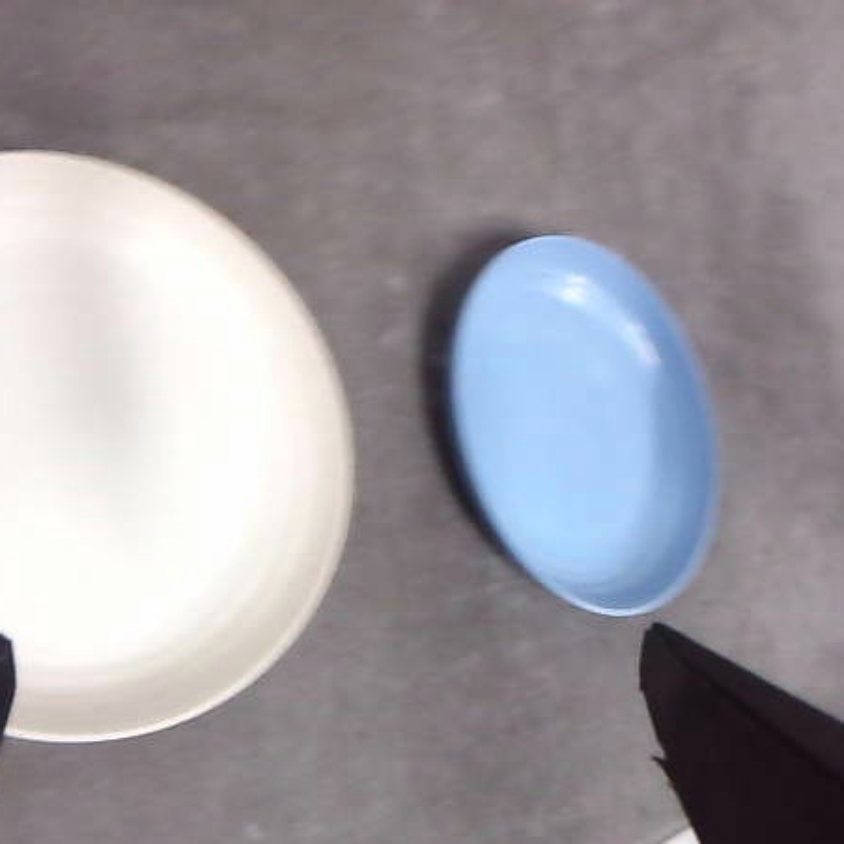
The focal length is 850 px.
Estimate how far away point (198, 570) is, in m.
0.329
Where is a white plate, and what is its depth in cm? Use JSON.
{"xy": [47, 439], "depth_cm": 30.7}
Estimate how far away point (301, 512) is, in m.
0.350
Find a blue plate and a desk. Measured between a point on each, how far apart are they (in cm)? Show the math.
Blue plate: at (583, 428), depth: about 46.5 cm
Desk: at (391, 111), depth: about 43.8 cm
Gap across the image: about 19.5 cm
Depth gap = 46.5 - 43.8 = 2.7 cm
Distance = sqrt(gap across the image^2 + depth gap^2) = sqrt(19.5^2 + 2.7^2) = 19.7 cm
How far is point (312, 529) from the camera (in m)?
0.346
